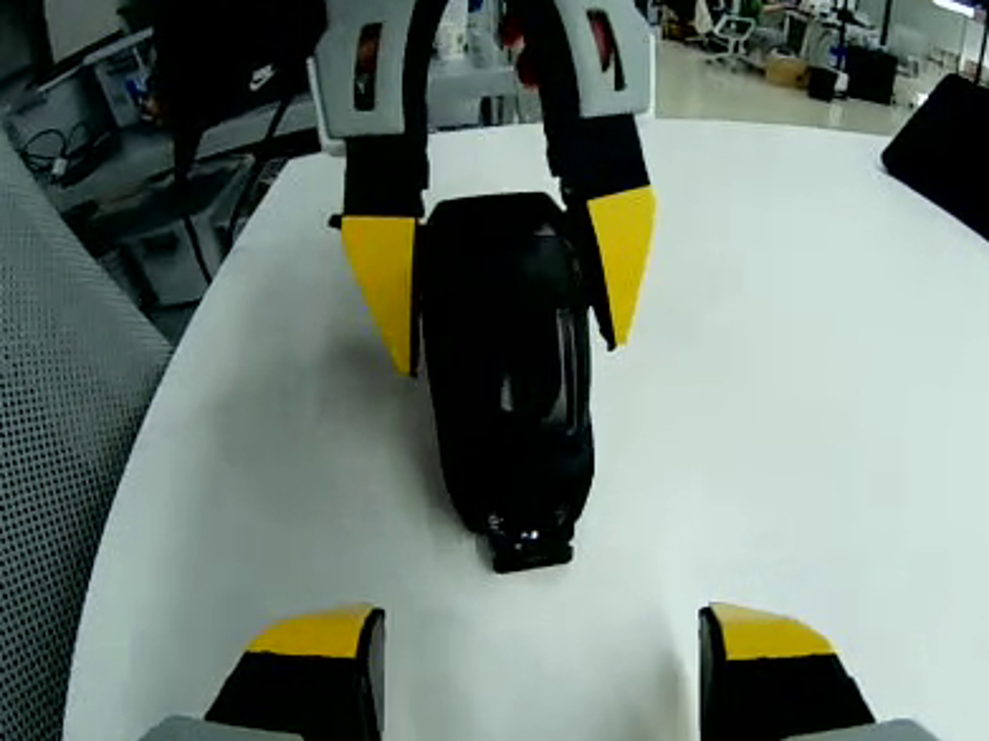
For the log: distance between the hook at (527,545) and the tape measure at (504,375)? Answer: Close to 2.1 inches.
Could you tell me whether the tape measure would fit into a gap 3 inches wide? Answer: yes
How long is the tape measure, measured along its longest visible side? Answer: I make the tape measure about 4.3 inches.
